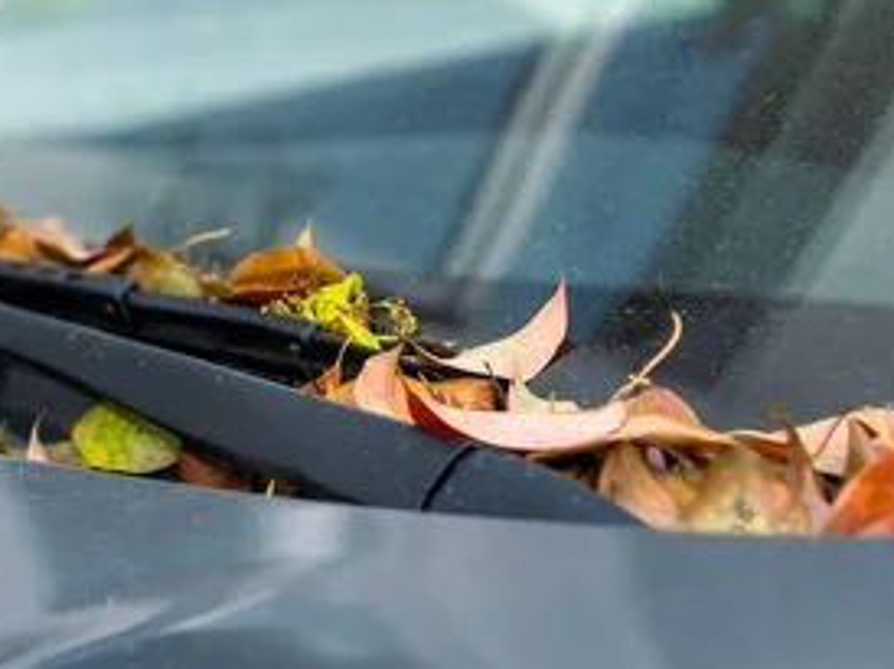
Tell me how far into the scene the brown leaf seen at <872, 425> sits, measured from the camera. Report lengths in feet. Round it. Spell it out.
four feet

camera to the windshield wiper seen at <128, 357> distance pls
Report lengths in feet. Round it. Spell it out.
five feet

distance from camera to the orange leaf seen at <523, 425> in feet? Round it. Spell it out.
four feet

